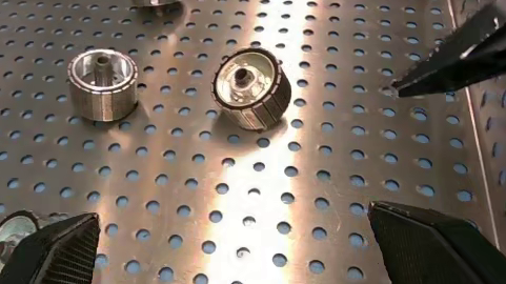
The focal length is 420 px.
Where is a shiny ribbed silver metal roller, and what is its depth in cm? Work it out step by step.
Pixel: (250, 83)
Opposite edges: (226, 61), (281, 116)
Size in pixels = √((281 - 226)² + (116 - 61)²) = 78 px
Real size ≈ 4.9 cm
Distance = focal length × real size / size in pixels = 420 × 4.9 / 78 = 26.4 cm
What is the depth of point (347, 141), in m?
0.24
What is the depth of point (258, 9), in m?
0.32
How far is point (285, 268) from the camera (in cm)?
20.1
